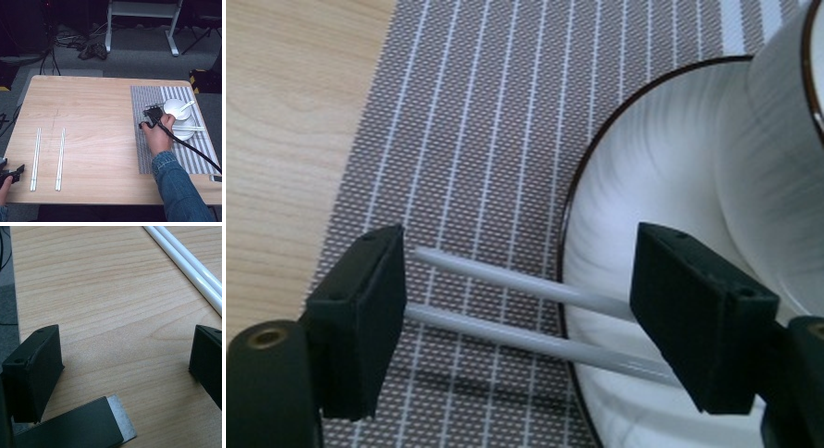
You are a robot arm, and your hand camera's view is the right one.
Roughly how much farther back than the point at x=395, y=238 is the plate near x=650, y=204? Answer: Roughly 0.071 m
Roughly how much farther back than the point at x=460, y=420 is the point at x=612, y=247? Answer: Roughly 0.021 m
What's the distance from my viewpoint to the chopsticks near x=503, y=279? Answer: Roughly 0.122 m
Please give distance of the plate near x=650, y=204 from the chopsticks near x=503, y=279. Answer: Roughly 0.068 m
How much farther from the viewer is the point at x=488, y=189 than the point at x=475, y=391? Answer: Roughly 0.023 m
